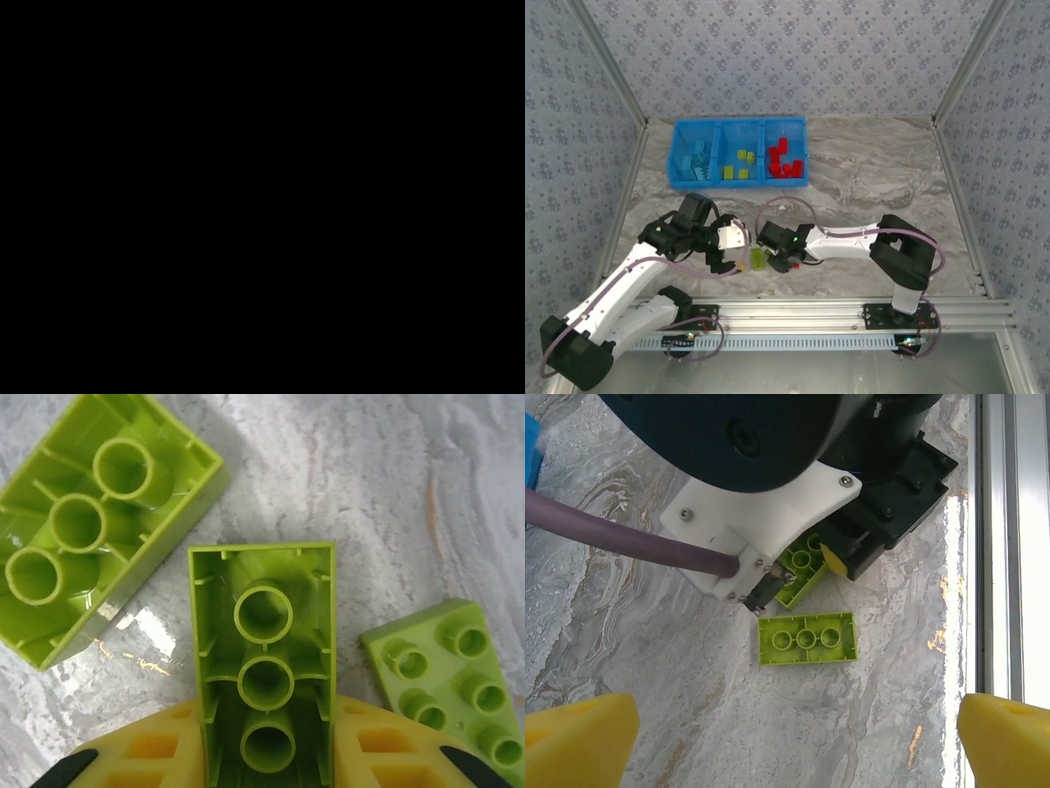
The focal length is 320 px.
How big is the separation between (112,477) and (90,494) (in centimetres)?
1.6

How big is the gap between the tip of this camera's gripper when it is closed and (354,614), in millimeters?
38

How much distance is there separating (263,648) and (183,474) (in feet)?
0.166

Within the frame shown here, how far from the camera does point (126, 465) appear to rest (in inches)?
3.05

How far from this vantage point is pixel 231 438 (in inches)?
3.49

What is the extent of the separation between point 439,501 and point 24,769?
15.1cm

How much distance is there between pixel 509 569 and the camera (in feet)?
0.303

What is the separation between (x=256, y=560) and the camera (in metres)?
0.089

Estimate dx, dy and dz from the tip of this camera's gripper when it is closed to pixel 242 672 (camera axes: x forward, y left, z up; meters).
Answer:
(-0.017, 0.006, 0.016)

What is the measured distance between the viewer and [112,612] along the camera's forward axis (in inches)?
3.43

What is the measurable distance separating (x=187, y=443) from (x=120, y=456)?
17 mm

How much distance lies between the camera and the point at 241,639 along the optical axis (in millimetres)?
90

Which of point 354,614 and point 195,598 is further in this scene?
point 354,614

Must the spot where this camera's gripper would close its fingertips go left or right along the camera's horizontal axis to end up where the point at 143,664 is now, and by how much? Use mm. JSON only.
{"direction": "left", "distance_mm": 37}

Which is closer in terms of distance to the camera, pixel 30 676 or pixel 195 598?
pixel 195 598

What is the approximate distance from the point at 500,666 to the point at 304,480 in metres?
0.081

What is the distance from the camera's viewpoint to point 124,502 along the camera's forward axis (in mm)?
79

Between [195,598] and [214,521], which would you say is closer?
[195,598]

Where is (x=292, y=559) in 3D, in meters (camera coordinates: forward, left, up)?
(0.088, -0.008, 0.009)

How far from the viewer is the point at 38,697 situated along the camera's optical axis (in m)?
0.098

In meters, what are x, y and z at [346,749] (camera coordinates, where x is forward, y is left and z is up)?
(0.066, -0.017, -0.033)

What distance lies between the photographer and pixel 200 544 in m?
0.092

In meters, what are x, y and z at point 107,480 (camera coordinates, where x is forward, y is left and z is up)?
(0.072, 0.035, 0.025)

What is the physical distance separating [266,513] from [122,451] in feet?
0.129
